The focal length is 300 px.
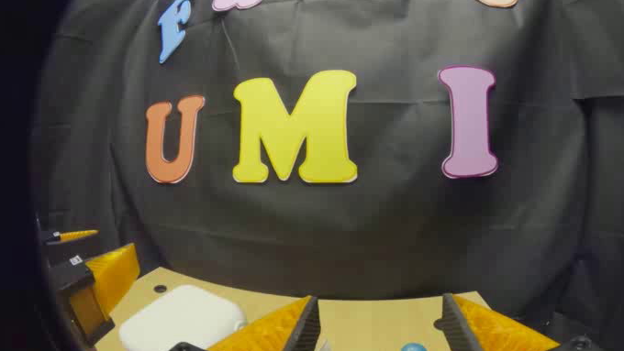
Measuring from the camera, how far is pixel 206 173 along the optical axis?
0.865m

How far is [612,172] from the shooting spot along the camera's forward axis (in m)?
0.522

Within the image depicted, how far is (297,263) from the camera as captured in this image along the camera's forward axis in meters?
0.790

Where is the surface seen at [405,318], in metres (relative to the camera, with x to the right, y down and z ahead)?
(0.215, 0.420, 0.628)

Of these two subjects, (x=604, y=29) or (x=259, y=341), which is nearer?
(x=259, y=341)

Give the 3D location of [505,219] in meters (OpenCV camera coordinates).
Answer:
(0.533, 0.147, 0.670)

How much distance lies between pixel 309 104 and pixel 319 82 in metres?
0.072

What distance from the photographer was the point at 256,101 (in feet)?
2.591

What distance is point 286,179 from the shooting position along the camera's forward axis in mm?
782

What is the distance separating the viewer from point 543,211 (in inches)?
25.22

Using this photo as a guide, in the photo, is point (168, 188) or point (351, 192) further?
point (168, 188)

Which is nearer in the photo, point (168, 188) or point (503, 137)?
point (503, 137)

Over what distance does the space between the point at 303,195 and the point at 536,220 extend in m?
0.685

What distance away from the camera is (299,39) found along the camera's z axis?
2.524ft

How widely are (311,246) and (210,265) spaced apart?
1.250 ft

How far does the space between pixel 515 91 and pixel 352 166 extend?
1.767 feet

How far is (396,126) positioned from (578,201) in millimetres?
673

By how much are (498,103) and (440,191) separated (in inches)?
13.16

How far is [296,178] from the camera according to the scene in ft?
2.545

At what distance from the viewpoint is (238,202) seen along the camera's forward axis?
827mm

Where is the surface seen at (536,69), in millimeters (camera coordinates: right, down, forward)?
(676, -389, 641)
